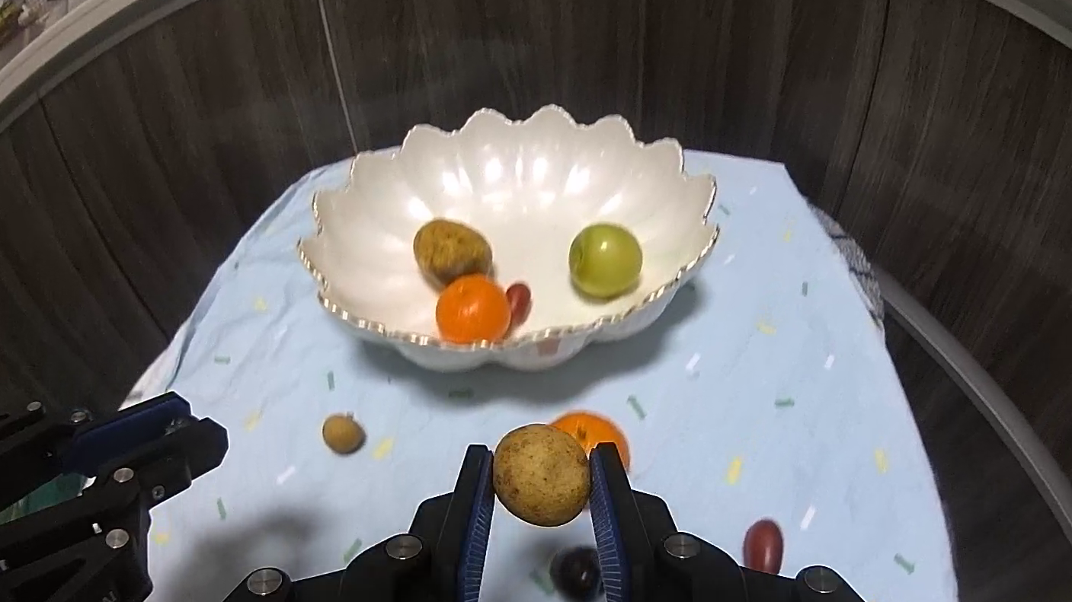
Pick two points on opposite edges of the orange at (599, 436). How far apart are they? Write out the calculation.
True span ≈ 3.8 cm
Opposite edges: (554, 419), (629, 448)
Span in the image = sqrt((629 - 554)^2 + (448 - 419)^2) = 80 px
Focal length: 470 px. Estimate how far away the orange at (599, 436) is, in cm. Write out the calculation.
Depth = focal length * true span / span in the image = 470 * 3.8 / 80 = 22.3 cm
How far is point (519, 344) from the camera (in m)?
0.212
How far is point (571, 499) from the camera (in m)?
0.108
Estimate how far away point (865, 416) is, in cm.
23.0
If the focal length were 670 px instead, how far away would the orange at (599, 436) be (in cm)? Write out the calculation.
Depth = focal length * true span / span in the image = 670 * 3.8 / 80 = 31.8 cm
